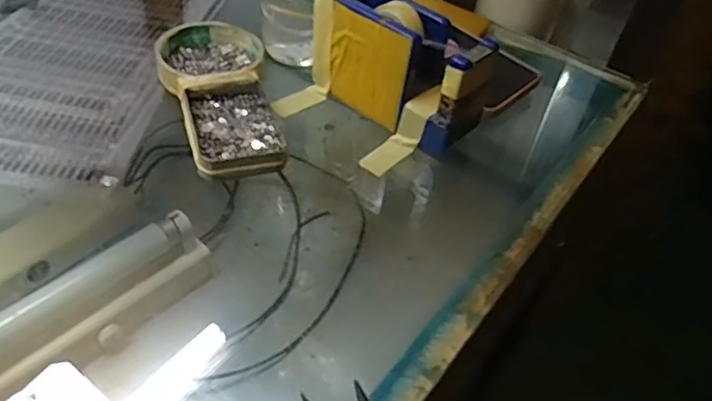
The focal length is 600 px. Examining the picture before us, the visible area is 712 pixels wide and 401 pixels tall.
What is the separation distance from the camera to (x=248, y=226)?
1.984 ft

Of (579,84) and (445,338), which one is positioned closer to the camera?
(445,338)

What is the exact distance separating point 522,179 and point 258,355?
0.371 metres

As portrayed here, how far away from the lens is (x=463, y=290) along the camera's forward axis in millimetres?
358

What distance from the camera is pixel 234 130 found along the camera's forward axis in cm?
43.0

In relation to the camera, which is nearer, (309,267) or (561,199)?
(561,199)

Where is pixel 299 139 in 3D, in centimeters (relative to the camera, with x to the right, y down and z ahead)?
(-6.9, -7.4, 72.9)

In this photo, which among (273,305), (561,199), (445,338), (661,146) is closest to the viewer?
(445,338)

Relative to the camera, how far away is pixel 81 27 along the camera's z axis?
1.696ft

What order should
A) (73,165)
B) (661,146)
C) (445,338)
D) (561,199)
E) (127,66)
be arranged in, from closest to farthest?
(445,338) → (73,165) → (561,199) → (127,66) → (661,146)

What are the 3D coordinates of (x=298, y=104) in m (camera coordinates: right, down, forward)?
(-0.045, -0.076, 0.471)

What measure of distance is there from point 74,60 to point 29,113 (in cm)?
7.5

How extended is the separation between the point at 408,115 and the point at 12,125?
0.922 ft

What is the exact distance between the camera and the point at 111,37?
0.511 m

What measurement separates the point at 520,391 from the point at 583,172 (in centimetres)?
73.0

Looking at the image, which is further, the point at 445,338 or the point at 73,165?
the point at 73,165

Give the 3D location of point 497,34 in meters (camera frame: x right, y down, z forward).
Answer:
(0.142, -0.167, 0.606)

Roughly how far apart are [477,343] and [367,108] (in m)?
0.733

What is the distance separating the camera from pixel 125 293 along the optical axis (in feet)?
1.585

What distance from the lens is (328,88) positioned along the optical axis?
0.476m

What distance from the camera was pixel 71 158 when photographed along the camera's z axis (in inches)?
15.58

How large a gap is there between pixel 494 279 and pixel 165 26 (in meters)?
0.369

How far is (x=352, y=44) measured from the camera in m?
0.437
